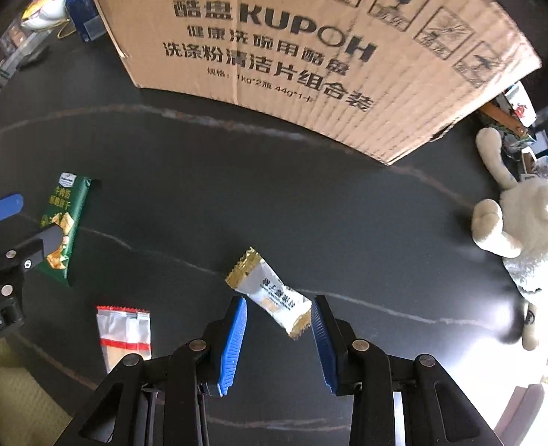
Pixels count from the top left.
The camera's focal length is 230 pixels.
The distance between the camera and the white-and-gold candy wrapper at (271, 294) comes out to 13 cm.
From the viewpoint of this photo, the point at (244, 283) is 13 cm away.
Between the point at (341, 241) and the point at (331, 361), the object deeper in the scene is the point at (341, 241).
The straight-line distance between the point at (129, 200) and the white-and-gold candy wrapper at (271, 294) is 12 cm.
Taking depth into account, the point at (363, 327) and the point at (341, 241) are 6 cm apart.
